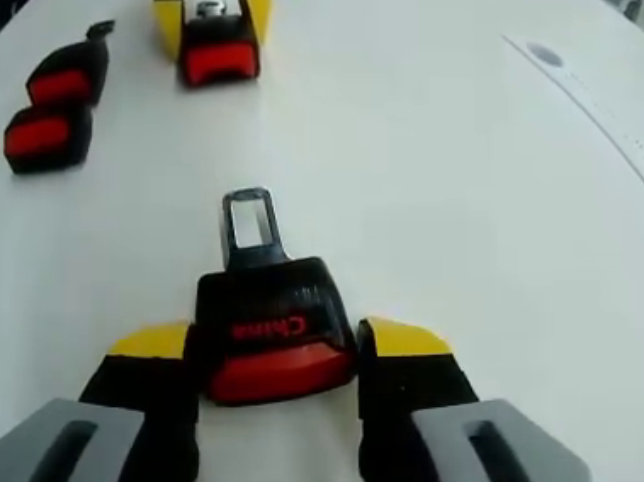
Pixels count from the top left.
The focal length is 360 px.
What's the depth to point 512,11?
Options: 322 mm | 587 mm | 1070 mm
322 mm
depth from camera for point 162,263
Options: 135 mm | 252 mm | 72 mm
135 mm
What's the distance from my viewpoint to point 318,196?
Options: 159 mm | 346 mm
159 mm
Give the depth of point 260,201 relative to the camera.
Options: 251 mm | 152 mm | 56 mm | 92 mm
152 mm
